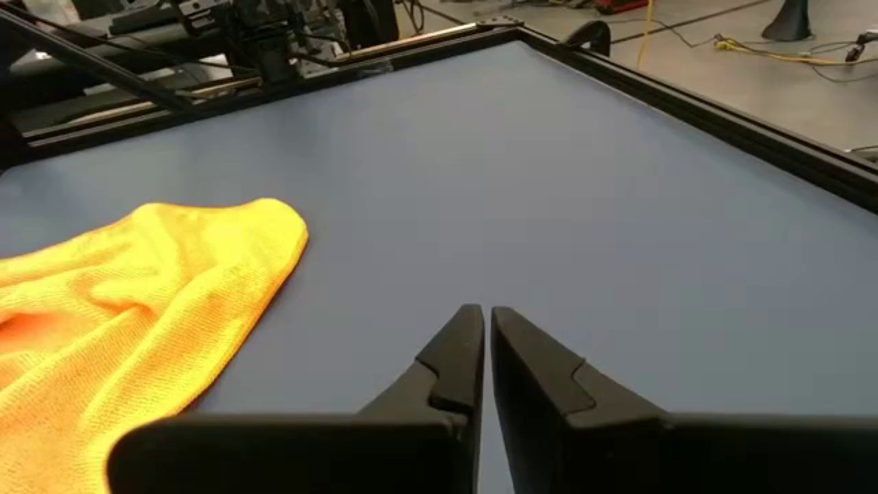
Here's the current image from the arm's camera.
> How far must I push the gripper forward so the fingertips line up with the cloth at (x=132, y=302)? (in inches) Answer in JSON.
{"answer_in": 7.3}
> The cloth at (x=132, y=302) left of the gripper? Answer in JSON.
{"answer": true}
